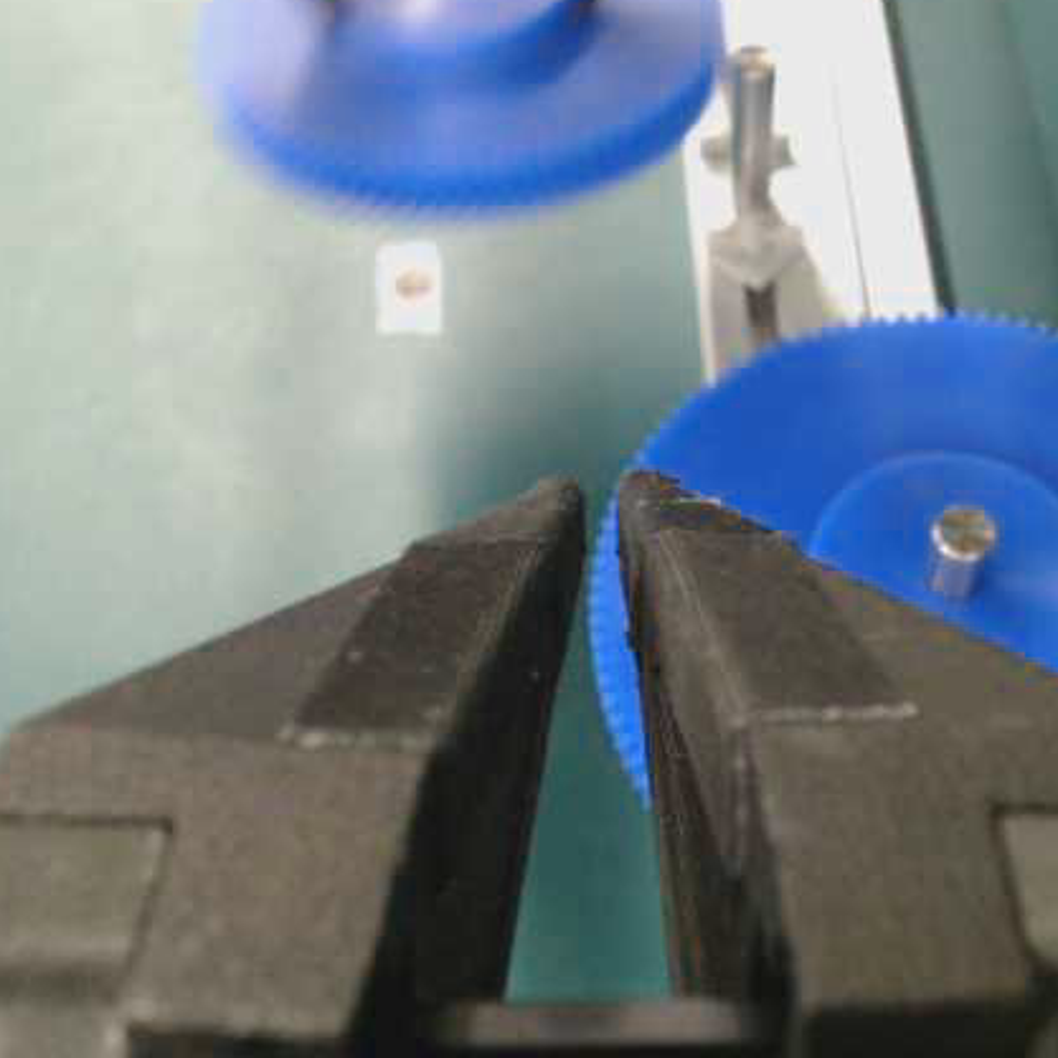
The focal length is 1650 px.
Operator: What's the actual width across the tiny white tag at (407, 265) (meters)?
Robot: Probably around 0.019 meters.
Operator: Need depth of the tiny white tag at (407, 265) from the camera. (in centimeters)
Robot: Looks like 47.5 centimeters.
